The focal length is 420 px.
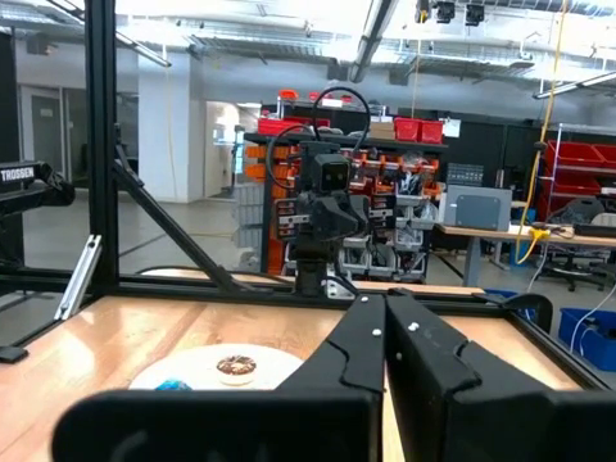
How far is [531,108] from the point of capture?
15.106 feet

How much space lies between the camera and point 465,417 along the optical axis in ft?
0.171

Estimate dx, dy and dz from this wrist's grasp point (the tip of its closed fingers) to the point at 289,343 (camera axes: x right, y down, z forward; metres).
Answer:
(-0.045, 0.142, 0.493)

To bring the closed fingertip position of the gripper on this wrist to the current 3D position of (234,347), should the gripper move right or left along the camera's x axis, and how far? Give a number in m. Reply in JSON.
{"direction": "left", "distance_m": 0.113}

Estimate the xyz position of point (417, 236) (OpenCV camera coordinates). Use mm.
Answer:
(605, 32, 2245)

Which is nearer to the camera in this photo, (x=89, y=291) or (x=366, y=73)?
(x=89, y=291)

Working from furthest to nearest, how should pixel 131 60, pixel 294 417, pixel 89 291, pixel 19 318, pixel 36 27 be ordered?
pixel 131 60, pixel 36 27, pixel 19 318, pixel 89 291, pixel 294 417

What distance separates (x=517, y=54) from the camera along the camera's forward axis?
4242 millimetres

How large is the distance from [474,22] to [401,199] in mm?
2842

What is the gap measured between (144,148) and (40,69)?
1.249m

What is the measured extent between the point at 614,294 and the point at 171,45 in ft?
17.361

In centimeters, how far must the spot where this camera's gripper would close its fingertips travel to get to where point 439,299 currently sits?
73.1

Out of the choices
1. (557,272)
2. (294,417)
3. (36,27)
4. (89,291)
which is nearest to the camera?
(294,417)

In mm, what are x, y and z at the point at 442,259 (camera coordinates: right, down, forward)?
(1240, 267, 3747)

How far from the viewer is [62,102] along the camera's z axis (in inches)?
181.20

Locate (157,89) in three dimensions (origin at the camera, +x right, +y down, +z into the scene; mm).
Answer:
(-1799, -1703, 5147)

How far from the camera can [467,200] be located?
7.310 feet

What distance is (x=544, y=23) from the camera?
4.047 m

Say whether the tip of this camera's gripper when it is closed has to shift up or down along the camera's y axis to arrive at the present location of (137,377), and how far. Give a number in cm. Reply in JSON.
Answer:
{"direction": "down", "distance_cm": 14.2}

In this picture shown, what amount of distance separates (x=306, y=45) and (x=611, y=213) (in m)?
3.669

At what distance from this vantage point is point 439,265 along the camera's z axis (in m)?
3.678

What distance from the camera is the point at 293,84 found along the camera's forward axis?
5074 mm

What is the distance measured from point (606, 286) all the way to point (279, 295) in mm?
3925

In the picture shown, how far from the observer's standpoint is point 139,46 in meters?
5.021

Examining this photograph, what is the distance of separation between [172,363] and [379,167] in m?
1.864

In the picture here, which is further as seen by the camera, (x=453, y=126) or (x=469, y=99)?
(x=469, y=99)
